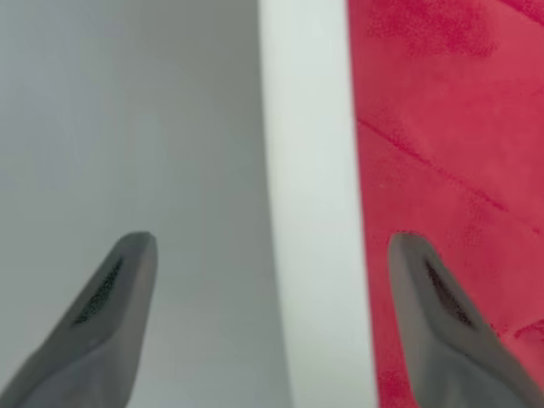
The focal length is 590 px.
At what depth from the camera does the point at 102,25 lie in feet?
0.67

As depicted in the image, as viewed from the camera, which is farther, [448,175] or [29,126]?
[29,126]

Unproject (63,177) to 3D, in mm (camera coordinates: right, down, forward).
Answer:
(-73, -9, 202)

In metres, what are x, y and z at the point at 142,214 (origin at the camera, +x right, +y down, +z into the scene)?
(-0.046, 0.004, 0.206)

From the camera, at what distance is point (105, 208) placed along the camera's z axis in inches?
8.04

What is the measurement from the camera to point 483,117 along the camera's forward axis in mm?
131

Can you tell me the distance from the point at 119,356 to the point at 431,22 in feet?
0.32

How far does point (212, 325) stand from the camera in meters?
0.21

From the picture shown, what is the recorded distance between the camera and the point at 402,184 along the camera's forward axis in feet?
0.43

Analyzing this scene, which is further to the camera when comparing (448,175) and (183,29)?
(183,29)

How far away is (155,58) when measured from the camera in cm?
20.6

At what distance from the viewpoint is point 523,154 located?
0.432ft

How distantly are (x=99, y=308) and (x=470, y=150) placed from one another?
87 mm

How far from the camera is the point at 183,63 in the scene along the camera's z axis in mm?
207

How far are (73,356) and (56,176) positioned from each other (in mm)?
136

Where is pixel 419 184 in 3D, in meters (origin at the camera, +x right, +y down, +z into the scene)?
(0.033, -0.004, 0.130)

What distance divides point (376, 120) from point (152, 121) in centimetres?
10.0

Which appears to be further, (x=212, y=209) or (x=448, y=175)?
(x=212, y=209)

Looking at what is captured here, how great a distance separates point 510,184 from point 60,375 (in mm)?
101

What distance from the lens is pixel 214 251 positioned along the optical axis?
8.28 inches

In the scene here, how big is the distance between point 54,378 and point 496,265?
0.315 feet
